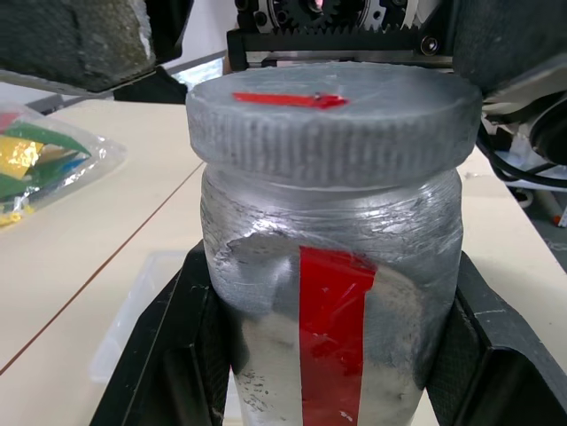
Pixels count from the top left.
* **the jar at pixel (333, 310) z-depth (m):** 0.059
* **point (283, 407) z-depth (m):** 0.074
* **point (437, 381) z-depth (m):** 0.071
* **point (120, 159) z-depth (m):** 0.454
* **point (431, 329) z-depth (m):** 0.064
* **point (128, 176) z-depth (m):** 0.427
